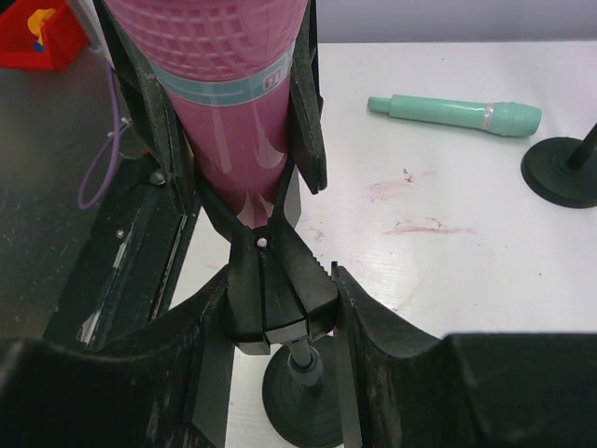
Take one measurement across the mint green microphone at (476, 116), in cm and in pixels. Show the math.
Real size ≈ 23.2 cm
Edge pixels: (369, 108), (539, 121)
Size in pixels = sqrt((539 - 369)^2 + (121 - 108)^2) = 170 px
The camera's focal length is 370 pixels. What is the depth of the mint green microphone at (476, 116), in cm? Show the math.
Distance = focal length * real size / size in pixels = 370 * 23.2 / 170 = 50.5 cm
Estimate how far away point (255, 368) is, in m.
0.392
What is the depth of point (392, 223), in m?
0.468
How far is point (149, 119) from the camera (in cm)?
10.3
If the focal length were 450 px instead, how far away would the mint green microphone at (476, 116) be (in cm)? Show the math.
Distance = focal length * real size / size in pixels = 450 * 23.2 / 170 = 61.4 cm
